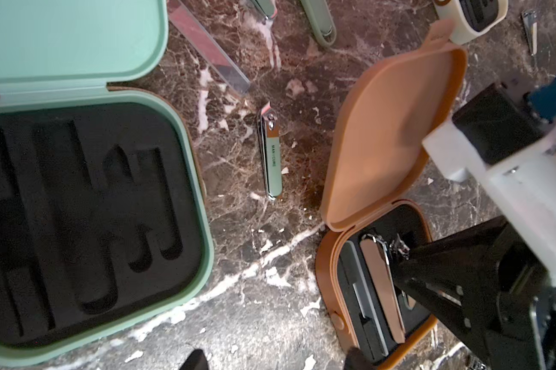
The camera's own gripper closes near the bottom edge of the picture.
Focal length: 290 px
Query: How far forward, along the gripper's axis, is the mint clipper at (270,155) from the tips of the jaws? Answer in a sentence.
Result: The along-axis distance from the fingertips to the mint clipper at (270,155) works out to 12 cm.
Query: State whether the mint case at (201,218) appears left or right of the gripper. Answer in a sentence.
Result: Relative to the gripper, the mint case at (201,218) is on the left.
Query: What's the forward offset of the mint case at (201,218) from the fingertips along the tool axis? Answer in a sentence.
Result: The remaining forward travel before the fingers are even with the mint case at (201,218) is 8 cm.
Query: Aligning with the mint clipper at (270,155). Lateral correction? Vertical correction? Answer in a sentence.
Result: Before approaching the mint clipper at (270,155), the arm must first move 0 cm to the left and 3 cm up.
